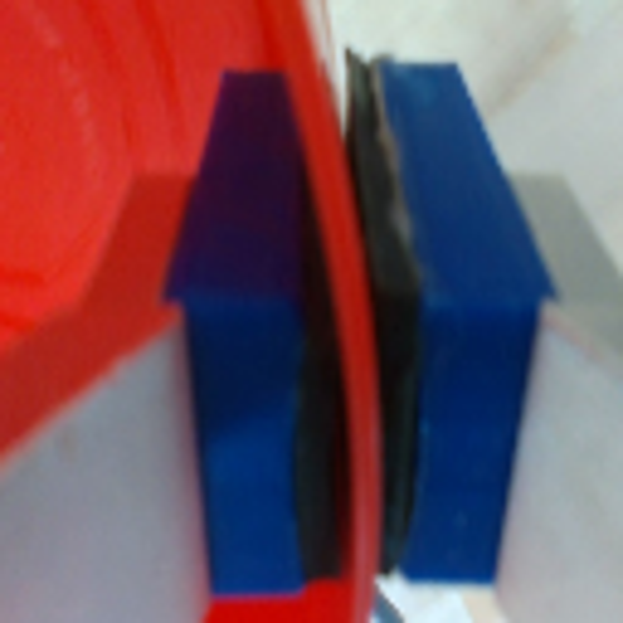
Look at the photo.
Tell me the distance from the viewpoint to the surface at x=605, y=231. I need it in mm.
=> 301 millimetres.
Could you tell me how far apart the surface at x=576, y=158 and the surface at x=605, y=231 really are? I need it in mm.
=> 36 millimetres.
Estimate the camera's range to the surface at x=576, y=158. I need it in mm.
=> 286 millimetres.
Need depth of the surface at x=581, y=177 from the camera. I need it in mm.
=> 290 millimetres.
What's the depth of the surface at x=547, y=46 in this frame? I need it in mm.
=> 272 millimetres.
